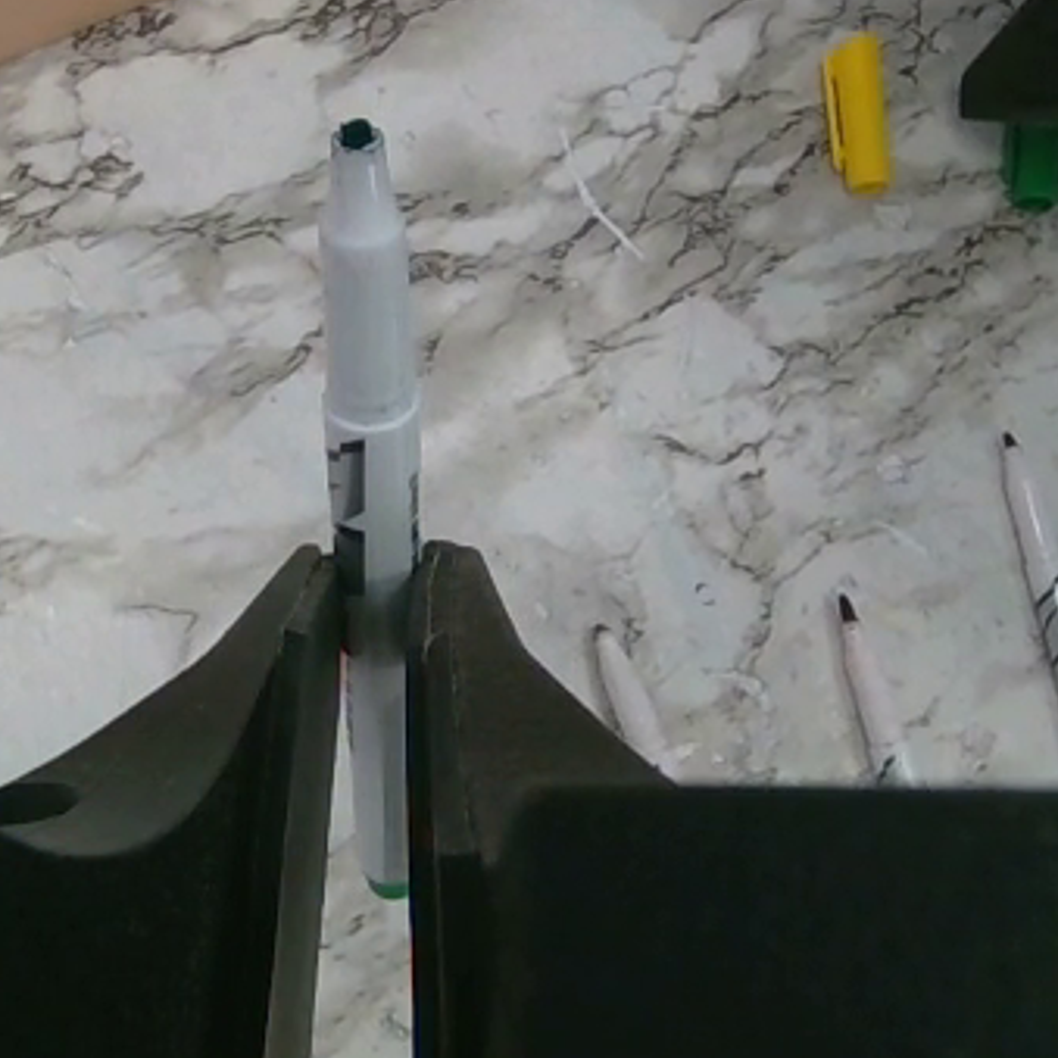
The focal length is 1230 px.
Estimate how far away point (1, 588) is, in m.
0.264
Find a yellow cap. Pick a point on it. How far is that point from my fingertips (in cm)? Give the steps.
Where the fingertips would meet: at (379, 574), depth: about 14.9 cm
Yellow cap: at (859, 154), depth: about 31.6 cm
Forward = object depth - fingertip depth = 31.6 - 14.9 = 16.7 cm
Right of the fingertips: about 11.6 cm
Down from the fingertips: about -8.8 cm
Straight-line distance = sqrt(forward^2 + right^2 + down^2) = sqrt(16.7^2 + 11.6^2 + (-8.8)^2) = 22.2 cm
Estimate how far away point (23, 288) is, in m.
0.278
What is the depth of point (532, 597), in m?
0.285
